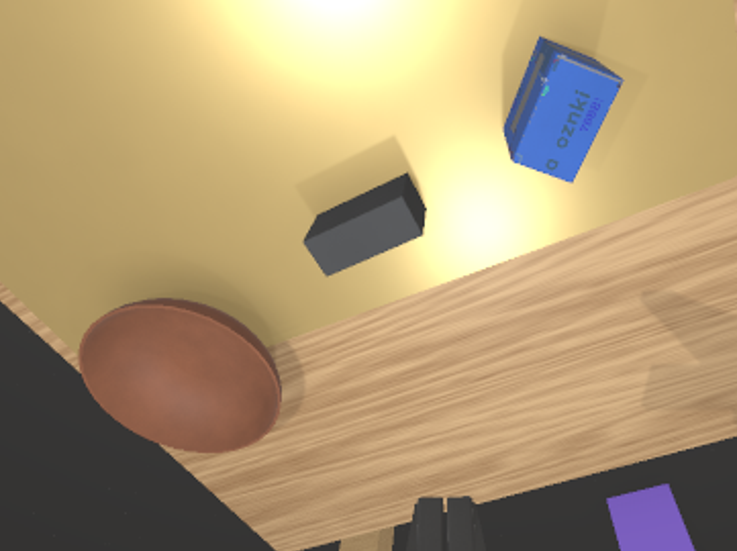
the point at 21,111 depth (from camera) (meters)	0.460
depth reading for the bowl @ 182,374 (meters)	0.570
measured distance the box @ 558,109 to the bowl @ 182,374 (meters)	0.447
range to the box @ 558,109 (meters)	0.314
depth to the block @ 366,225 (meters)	0.402
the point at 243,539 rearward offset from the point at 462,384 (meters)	1.605
